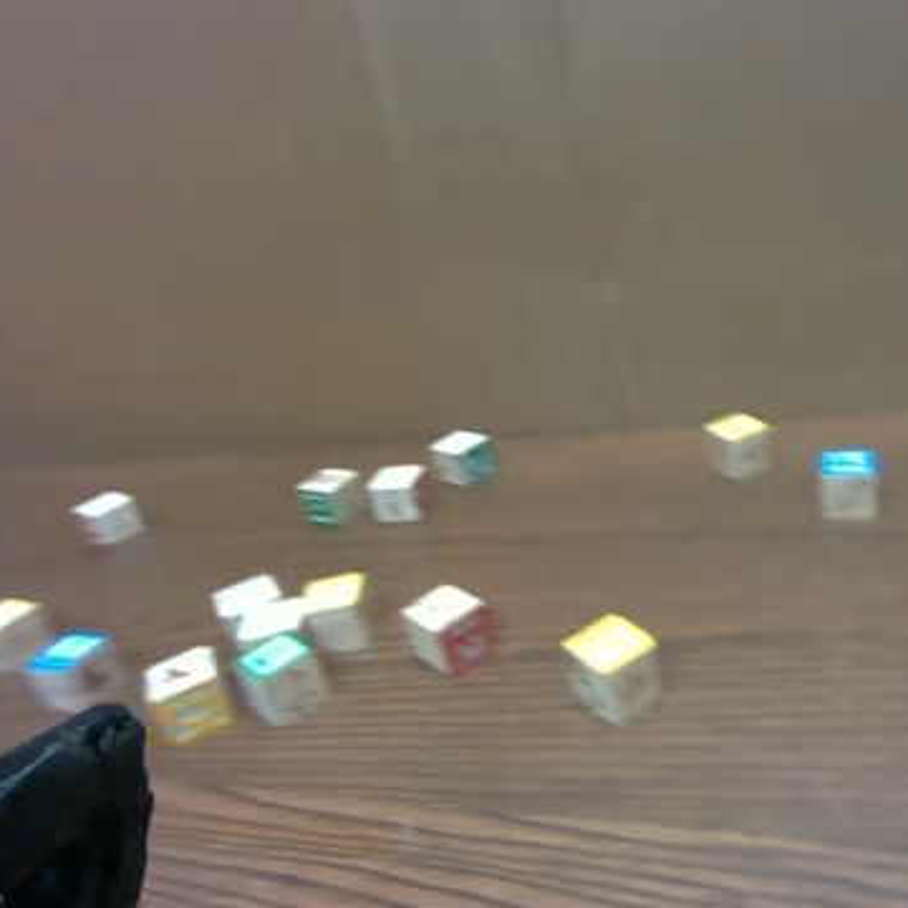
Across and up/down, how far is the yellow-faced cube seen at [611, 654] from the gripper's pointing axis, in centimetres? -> right 1.5 centimetres, down 15.6 centimetres
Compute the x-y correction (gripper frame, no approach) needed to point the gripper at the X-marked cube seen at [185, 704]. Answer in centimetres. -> left 18.9 centimetres, down 20.4 centimetres
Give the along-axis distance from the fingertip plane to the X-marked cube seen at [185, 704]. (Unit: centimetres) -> approx. 23.4 centimetres
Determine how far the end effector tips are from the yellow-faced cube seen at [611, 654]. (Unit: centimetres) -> approx. 26.5 centimetres
